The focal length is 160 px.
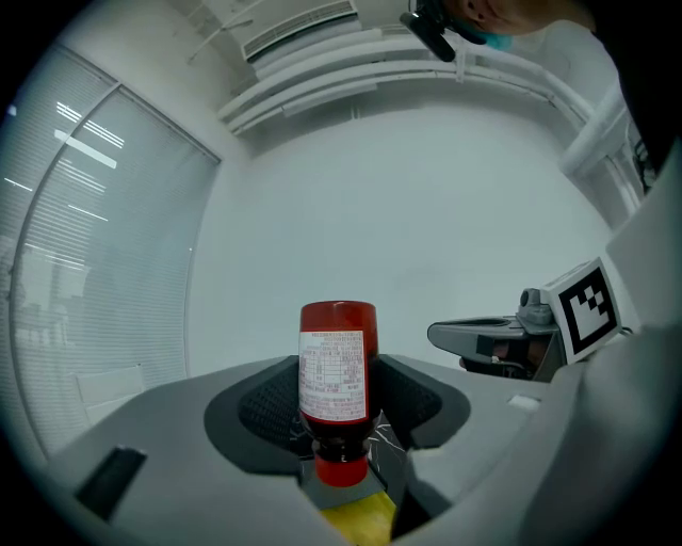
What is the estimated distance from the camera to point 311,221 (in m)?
0.944

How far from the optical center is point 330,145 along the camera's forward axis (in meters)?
1.051

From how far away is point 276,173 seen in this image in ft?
3.804

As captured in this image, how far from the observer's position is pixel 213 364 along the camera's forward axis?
90.3cm

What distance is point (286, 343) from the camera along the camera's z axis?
0.831 m

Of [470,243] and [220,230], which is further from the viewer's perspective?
[220,230]

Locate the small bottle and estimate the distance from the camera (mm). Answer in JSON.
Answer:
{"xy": [337, 367], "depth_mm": 68}

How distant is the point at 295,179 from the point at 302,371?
1279mm

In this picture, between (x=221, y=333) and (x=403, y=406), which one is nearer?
(x=403, y=406)

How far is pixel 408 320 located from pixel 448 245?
407 millimetres

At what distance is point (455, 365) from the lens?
589 mm

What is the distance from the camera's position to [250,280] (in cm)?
99.5

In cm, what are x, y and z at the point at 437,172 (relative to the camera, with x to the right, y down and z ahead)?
(56.9, -59.0, 76.1)

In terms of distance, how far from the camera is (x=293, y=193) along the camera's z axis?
3.424 feet

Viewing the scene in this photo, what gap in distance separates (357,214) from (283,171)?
0.792 m

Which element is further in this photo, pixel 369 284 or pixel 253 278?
pixel 253 278

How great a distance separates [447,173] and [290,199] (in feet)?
3.315

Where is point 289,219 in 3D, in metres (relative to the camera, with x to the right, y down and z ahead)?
(-0.329, -0.359, 1.003)
